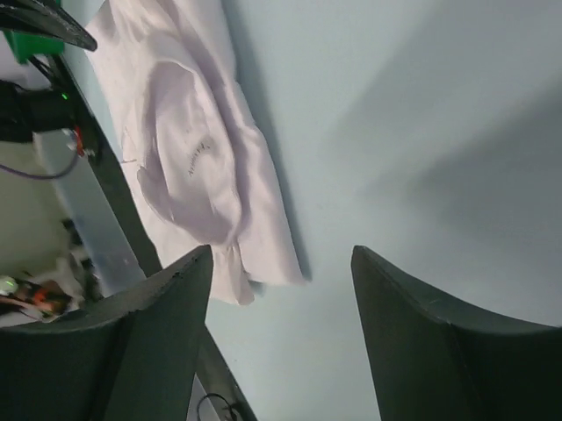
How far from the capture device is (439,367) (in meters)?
0.067

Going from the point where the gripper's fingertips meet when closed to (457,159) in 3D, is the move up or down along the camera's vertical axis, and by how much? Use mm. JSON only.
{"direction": "up", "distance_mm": 39}

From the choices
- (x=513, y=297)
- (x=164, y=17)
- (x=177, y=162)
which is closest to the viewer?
(x=513, y=297)

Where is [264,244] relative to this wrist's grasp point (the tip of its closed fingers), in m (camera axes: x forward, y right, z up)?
(0.082, -0.012, -0.004)

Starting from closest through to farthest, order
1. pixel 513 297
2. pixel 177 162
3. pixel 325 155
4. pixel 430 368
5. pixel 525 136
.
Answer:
pixel 430 368 < pixel 525 136 < pixel 513 297 < pixel 325 155 < pixel 177 162

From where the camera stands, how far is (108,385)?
2.52 inches

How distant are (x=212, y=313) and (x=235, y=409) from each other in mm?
137

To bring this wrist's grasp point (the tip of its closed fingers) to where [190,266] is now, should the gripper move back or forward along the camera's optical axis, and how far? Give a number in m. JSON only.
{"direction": "back", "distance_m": 0.032}

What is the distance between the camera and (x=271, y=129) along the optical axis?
222 millimetres

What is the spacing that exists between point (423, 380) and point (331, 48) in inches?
6.00

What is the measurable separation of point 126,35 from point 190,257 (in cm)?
22.4

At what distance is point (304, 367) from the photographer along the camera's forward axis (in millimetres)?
289

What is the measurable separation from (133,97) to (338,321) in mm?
243

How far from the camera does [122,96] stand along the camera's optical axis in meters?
0.310

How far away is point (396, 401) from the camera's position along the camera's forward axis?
0.094 metres

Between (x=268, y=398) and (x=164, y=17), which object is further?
(x=268, y=398)

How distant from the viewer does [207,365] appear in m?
0.461

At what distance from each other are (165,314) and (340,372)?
0.199 metres

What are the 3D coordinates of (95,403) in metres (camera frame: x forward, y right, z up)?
(0.064, -0.036, -0.036)

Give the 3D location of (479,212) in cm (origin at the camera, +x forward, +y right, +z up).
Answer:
(14.5, 8.3, 0.0)

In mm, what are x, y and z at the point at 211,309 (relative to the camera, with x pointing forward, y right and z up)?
(399, -86, -112)

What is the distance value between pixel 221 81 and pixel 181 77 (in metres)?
0.048

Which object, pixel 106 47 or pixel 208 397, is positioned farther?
pixel 208 397

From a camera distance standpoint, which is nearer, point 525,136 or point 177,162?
point 525,136

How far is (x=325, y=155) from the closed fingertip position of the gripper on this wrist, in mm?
70

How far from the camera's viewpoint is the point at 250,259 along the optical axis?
0.258m

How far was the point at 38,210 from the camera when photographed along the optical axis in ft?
5.229
